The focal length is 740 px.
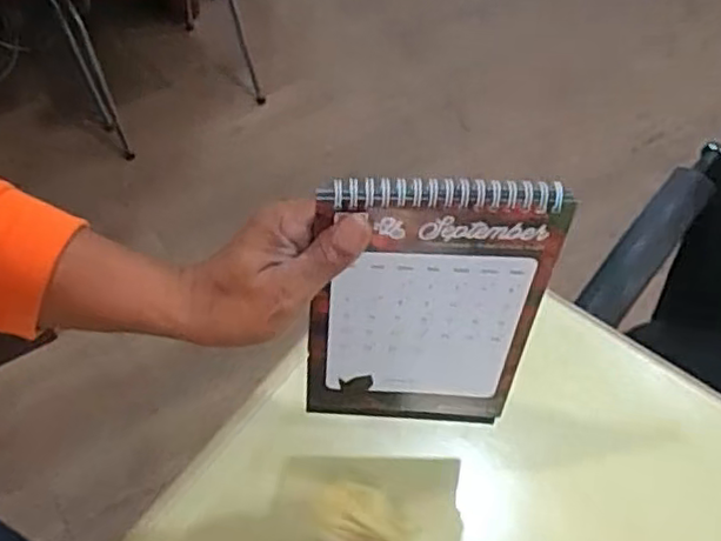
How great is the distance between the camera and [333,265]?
1.319 ft

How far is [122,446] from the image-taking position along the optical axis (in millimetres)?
1482

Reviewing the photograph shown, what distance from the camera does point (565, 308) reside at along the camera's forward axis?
29.13 inches

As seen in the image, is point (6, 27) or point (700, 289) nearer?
point (700, 289)

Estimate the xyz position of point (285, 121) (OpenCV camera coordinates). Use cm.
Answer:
(-22.1, -43.6, 215.2)

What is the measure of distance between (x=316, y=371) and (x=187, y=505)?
0.605 feet

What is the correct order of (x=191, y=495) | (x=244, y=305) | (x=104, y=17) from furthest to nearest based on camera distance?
(x=104, y=17) > (x=191, y=495) > (x=244, y=305)

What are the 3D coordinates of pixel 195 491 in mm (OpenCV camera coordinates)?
(-137, 184, 606)

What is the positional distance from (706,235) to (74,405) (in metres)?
1.203

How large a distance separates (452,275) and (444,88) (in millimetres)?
2203

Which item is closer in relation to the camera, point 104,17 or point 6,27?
point 6,27

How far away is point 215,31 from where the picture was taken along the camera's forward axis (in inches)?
88.78

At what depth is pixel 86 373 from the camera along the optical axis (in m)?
1.516

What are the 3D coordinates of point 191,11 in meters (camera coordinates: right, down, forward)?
(-0.506, -0.775, 2.177)

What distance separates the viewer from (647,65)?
2.366 metres

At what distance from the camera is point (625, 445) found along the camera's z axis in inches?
25.08

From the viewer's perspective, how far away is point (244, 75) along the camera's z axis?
2195 mm

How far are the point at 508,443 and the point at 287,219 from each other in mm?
332

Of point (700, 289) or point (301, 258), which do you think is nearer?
point (301, 258)

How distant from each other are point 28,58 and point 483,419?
1864mm

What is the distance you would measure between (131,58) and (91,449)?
120.4 centimetres

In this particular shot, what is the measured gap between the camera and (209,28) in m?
2.253

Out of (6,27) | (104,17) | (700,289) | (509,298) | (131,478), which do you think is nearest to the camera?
(509,298)
